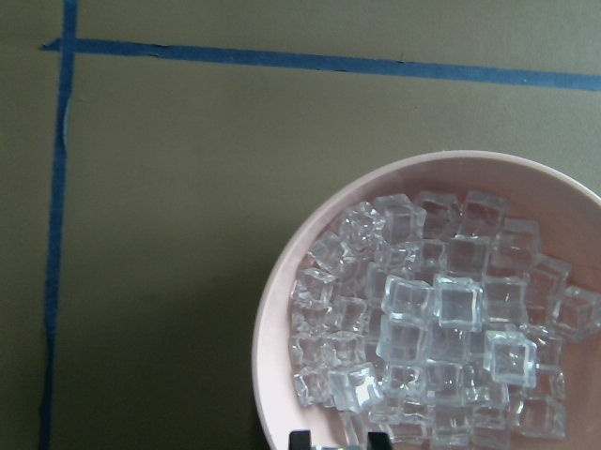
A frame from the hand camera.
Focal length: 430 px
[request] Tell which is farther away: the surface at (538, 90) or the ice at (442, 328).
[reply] The surface at (538, 90)
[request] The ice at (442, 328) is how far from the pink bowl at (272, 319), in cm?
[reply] Approx. 9.5 cm
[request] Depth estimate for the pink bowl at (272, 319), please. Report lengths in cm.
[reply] Approx. 23.2 cm
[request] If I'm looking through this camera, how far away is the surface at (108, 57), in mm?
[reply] Approx. 303 mm
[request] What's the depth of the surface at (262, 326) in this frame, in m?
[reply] Approx. 0.208 m
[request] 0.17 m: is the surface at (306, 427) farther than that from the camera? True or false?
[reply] True
